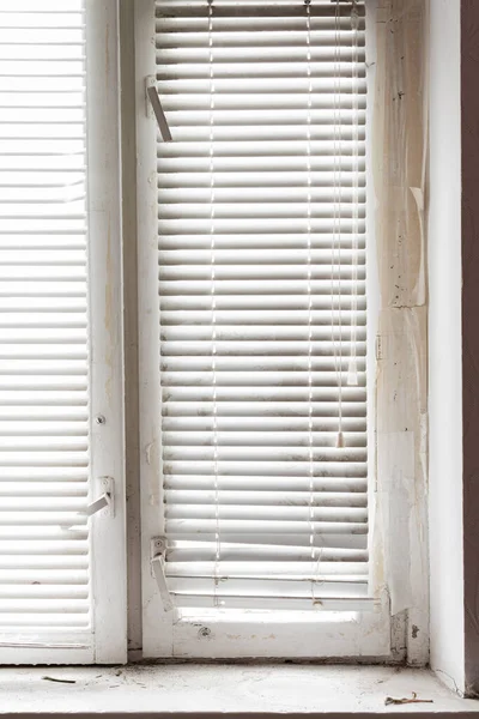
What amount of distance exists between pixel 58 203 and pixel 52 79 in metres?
0.22

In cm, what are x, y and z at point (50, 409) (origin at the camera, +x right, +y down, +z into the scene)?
(-34, 9, 128)

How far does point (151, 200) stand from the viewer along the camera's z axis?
1.28 meters

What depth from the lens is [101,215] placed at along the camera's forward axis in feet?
4.14

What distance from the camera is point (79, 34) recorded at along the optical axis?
1.25 metres

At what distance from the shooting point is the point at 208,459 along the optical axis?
1273 mm

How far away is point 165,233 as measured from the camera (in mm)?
1279

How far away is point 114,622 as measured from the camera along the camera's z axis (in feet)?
4.18

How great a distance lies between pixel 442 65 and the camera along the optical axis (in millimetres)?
1177

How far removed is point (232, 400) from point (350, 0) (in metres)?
0.74

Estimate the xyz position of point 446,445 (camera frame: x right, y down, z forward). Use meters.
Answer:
(0.34, 0.14, 1.17)

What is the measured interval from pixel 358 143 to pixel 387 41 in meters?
0.19

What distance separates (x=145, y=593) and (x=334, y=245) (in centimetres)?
72

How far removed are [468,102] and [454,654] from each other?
0.88 m

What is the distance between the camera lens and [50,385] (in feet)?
4.18

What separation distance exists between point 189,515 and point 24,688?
1.32ft

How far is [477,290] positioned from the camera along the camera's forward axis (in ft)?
3.63

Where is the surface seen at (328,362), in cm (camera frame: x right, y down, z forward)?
(16, 1, 127)
